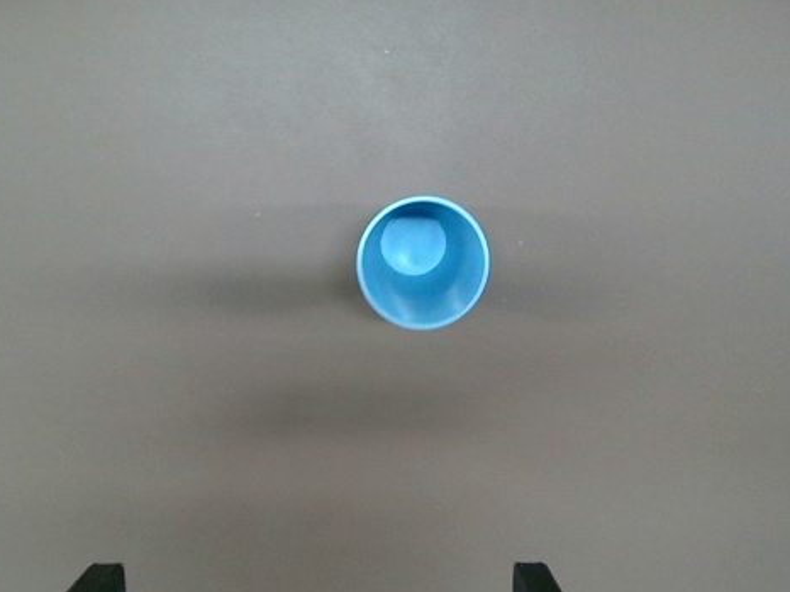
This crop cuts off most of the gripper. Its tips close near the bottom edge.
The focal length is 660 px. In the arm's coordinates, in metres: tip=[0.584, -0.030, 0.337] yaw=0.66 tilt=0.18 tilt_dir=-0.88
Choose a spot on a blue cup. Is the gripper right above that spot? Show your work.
Blue cup: pixel (422, 250)
Going straight down, the gripper lands at: (346, 287)
Gap right in the image ≈ 0.059 m
Gap up in the image ≈ 0.027 m
Image right, in the arm's axes = (cos(yaw), sin(yaw)) = (cos(0.66), sin(0.66)) = (0.790, 0.613)
Image up, in the arm's axes = (-sin(yaw), cos(yaw)) = (-0.613, 0.790)
Move = gap right × image right + gap up × image up = 0.059 × (0.790, 0.613) + 0.027 × (-0.613, 0.790) = (0.030, 0.057) m
Target = tip + move = (0.584, -0.030) + (0.030, 0.057) = (0.614, 0.027) m
Distance to move = √(0.030² + 0.057²) = 0.064 m
Lined up (within 0.02 m)? 0.064 ≥ 0.02, so no
